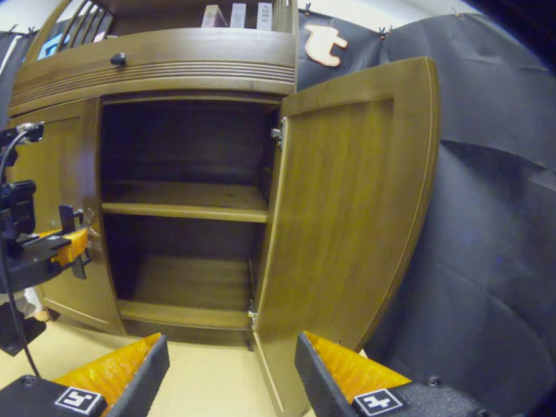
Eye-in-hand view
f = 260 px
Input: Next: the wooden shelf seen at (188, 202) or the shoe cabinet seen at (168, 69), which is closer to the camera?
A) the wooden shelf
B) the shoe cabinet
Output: B) the shoe cabinet
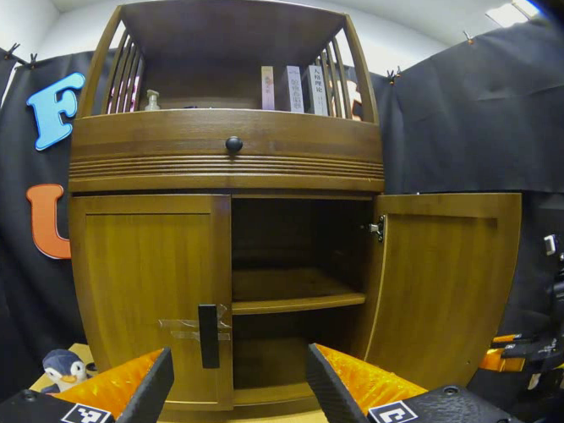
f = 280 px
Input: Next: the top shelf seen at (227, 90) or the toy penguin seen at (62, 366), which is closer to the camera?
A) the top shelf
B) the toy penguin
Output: B) the toy penguin
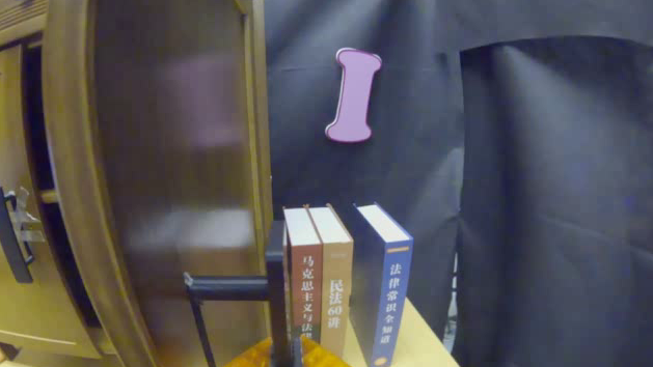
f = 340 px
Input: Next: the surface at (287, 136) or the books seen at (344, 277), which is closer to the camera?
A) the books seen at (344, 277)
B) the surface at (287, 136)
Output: A) the books seen at (344, 277)
